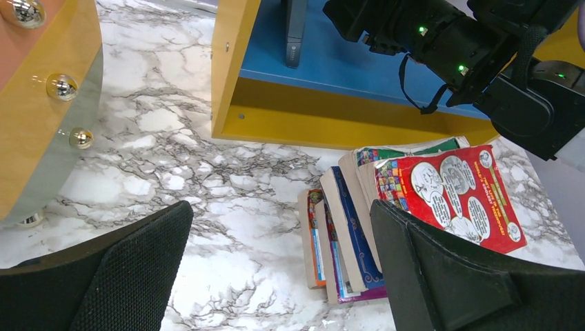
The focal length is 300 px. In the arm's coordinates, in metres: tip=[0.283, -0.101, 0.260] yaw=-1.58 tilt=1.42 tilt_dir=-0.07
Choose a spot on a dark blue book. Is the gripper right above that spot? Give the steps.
Dark blue book: pixel (364, 276)
Spot straight below the gripper: (213, 286)
Error right in the image ≈ 0.147 m
Error up in the image ≈ 0.003 m
Image right, in the arm's axes = (cos(yaw), sin(yaw)) = (cos(-1.58), sin(-1.58)) = (-0.009, -1.000)
Image up, in the arm's axes = (-sin(yaw), cos(yaw)) = (1.000, -0.009)
Move = error right × image right + error up × image up = 0.147 × (-0.009, -1.000) + 0.003 × (1.000, -0.009) = (0.002, -0.147) m
Target = tip + move = (0.283, -0.101) + (0.002, -0.147) = (0.285, -0.248) m
Distance to move = √(0.002² + (-0.147)²) = 0.147 m
Lined up (within 0.02 m)? 0.147 ≥ 0.02, so no
